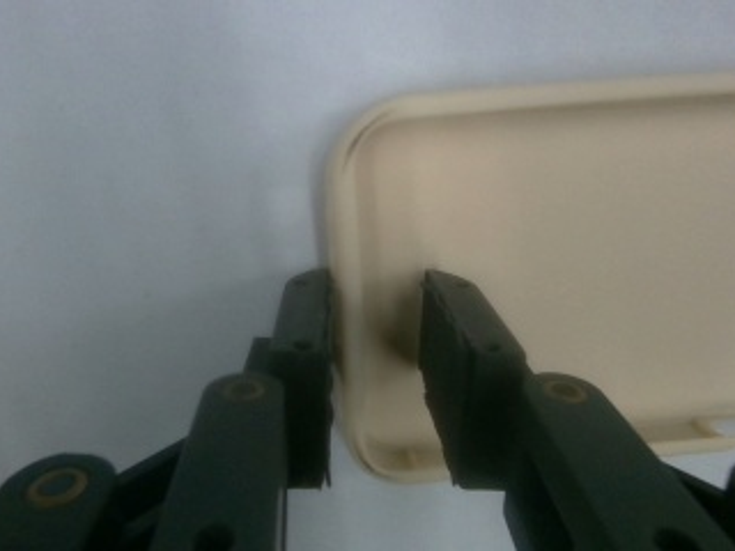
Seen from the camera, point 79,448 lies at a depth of 4 inches.
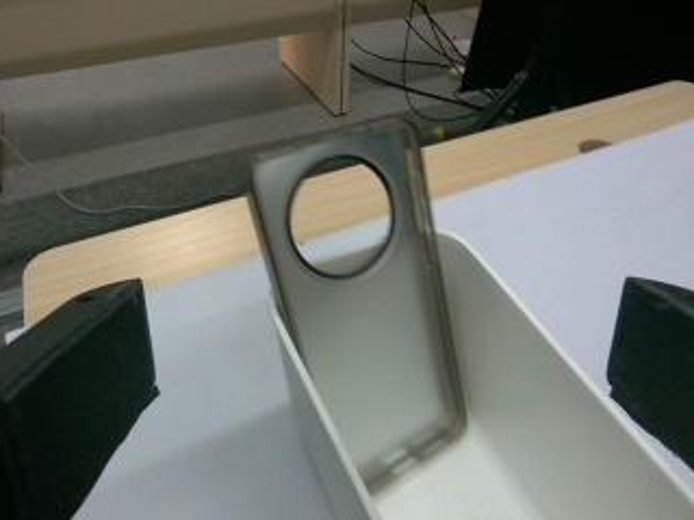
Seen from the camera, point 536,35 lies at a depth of 55 inches.
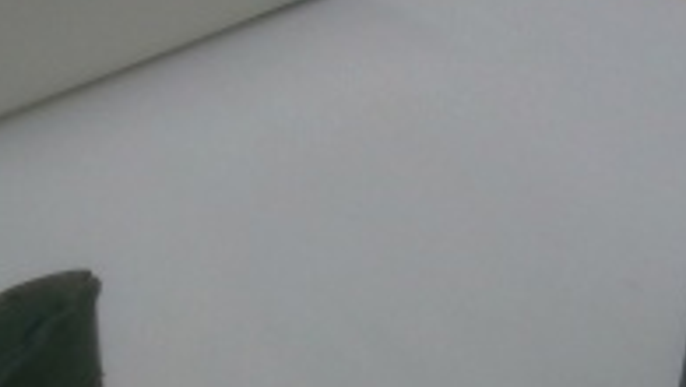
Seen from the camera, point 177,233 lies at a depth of 11 inches.
